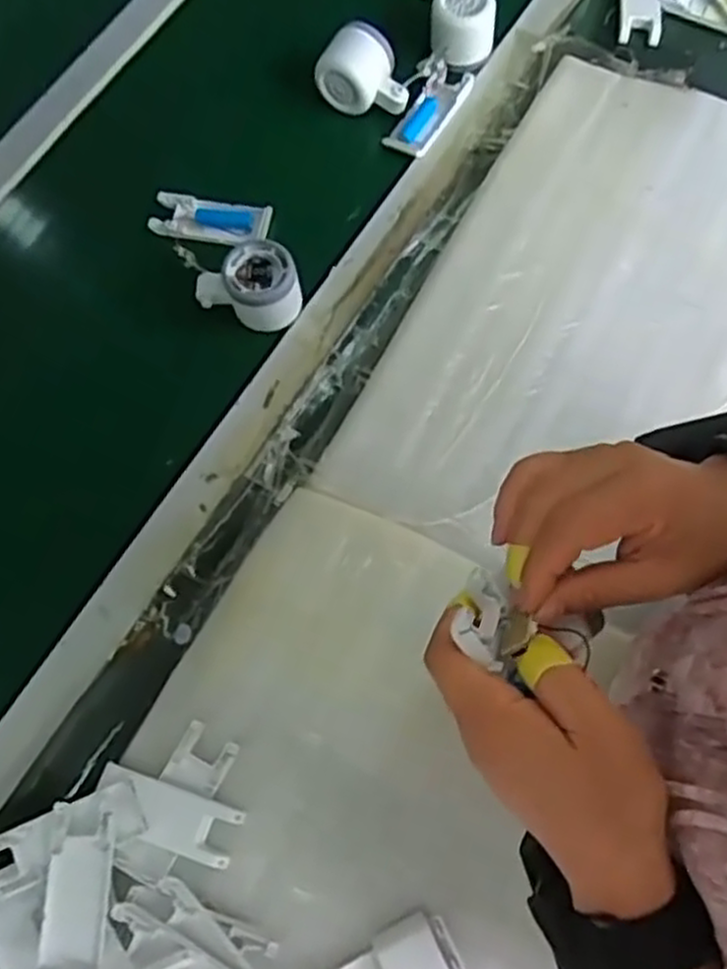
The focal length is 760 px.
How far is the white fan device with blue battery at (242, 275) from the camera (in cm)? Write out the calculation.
Opposite edges: (177, 192), (272, 334)
Physical size ~ 14.5 cm
Size in the image = sqrt((272 - 177)**2 + (334 - 192)**2) = 171 px
Depth = focal length * physical size / size in the image = 760 * 14.5 / 171 = 64.4 cm
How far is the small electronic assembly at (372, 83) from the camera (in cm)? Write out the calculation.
Opposite edges: (318, 58), (447, 121)
Physical size ~ 13.0 cm
Size in the image = sqrt((447 - 318)**2 + (121 - 58)**2) = 144 px
Depth = focal length * physical size / size in the image = 760 * 13.0 / 144 = 68.6 cm
